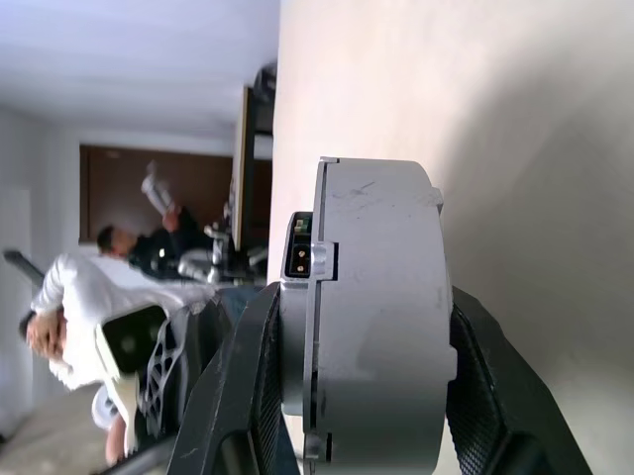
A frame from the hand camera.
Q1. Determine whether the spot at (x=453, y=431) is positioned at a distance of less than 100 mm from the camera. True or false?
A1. True.

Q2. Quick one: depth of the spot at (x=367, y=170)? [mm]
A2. It's about 96 mm away.

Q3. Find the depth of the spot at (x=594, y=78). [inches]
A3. Around 4.0 in.

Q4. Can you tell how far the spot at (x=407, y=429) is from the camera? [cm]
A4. The camera is 6.9 cm from the spot at (x=407, y=429).

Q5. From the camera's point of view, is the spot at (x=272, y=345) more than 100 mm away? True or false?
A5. False.

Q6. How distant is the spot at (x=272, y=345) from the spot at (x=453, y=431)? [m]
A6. They're about 0.039 m apart.

